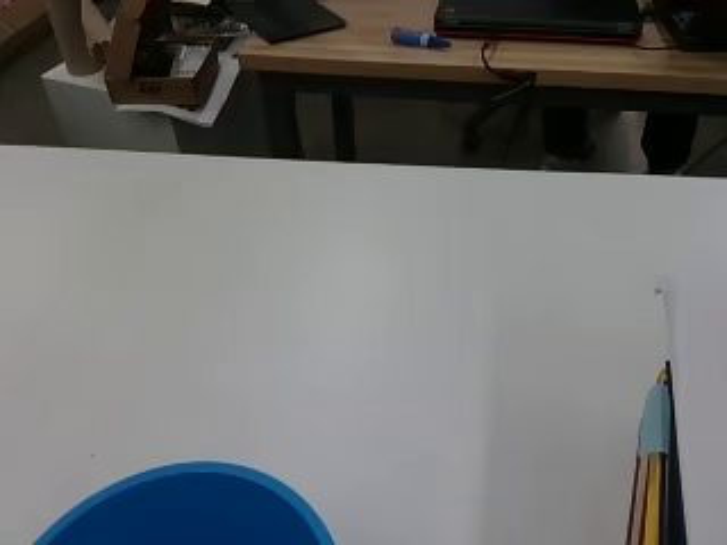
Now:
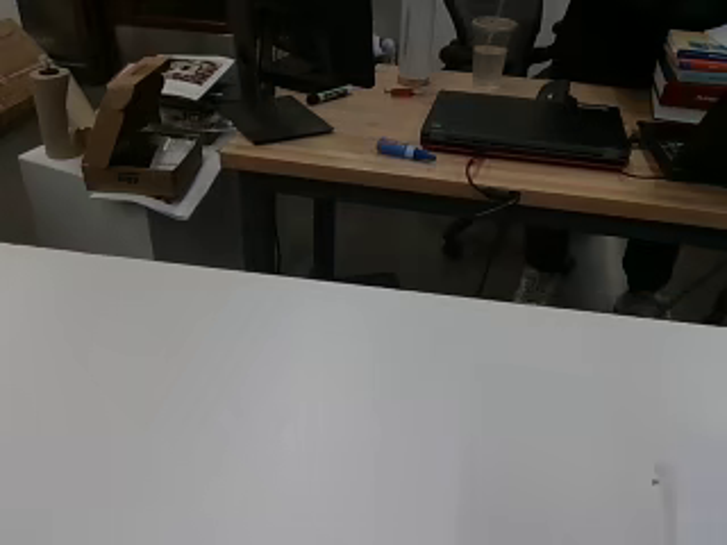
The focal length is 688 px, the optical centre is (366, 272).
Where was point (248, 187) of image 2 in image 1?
[268, 87]
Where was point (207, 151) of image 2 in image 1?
[223, 56]
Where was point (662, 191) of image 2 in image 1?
[675, 62]
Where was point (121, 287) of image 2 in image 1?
[168, 178]
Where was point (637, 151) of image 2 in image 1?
[650, 24]
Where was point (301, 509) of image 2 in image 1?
[348, 348]
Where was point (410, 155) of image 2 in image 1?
[424, 43]
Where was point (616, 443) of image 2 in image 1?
[623, 282]
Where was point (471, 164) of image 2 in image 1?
[486, 48]
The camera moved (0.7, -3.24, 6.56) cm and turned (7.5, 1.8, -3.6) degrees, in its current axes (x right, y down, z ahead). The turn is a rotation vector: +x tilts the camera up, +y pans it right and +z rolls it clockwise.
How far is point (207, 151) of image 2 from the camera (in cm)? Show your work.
In image 1: (223, 56)
Lens distortion: small
Without the rotation = (223, 56) rotated by (-7.5, -1.8, 3.6) degrees = (216, 142)
Disparity in x = 216 - 207 = 9 px, too small to triangulate
Depth by eye ~ 169.4 cm
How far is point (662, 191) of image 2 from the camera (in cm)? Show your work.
In image 1: (675, 62)
Lens distortion: small
Without the rotation = (675, 62) rotated by (-7.5, -1.8, 3.6) degrees = (650, 177)
Disparity in y = 177 - 191 = -14 px
Pixels from centre = 177 - 272 = -95 px
Depth = (focal length * move down - pixels from centre * move ahead) / disparity = (688 * (-3.24) - (-95) * 6.56) / (-14) = (-2229.12 - (-623.2)) / (-14) = -1605.92 / (-14) = 114.7 cm
